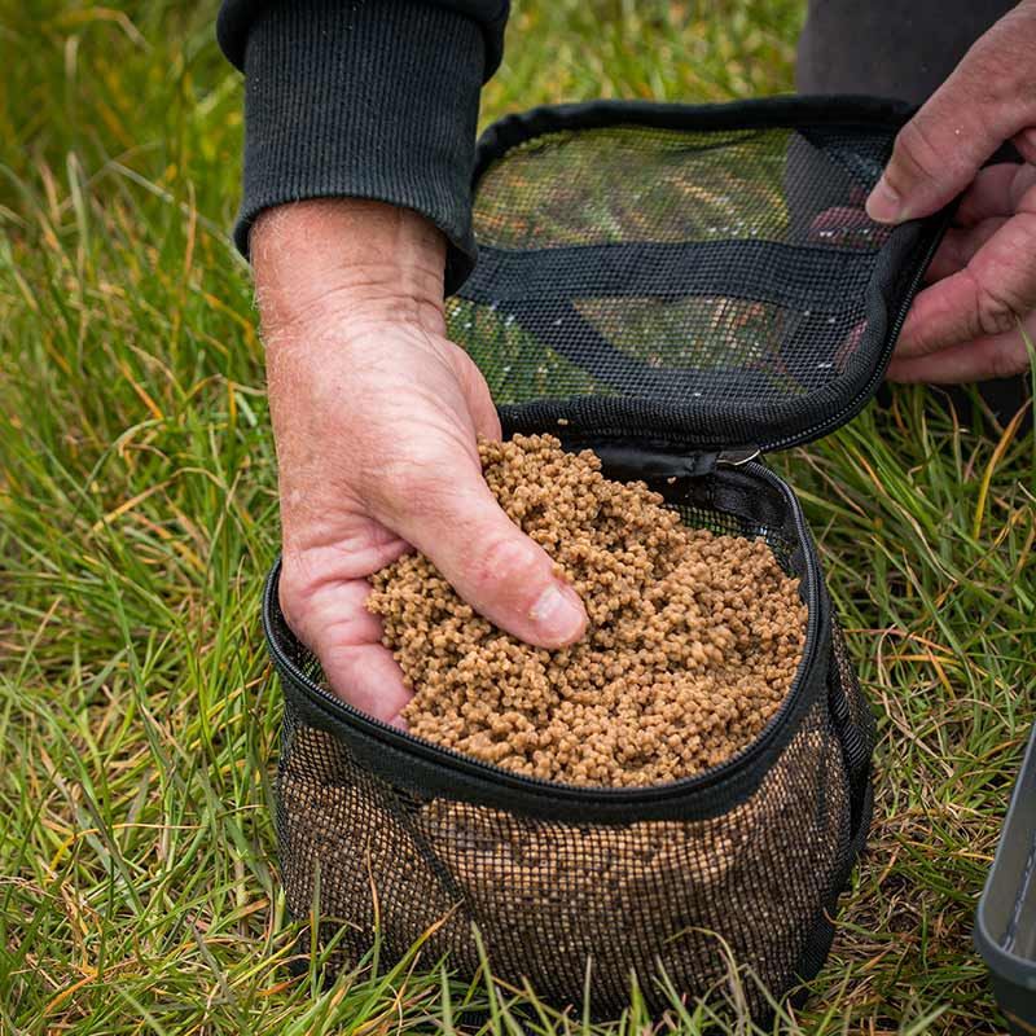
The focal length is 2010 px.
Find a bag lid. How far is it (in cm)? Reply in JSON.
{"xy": [685, 268], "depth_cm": 68.8}
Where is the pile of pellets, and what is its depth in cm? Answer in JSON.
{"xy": [632, 653], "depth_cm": 54.9}
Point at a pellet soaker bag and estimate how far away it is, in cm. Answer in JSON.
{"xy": [666, 558], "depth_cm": 58.1}
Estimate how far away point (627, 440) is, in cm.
62.2
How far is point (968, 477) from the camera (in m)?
0.669
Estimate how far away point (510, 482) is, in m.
0.577
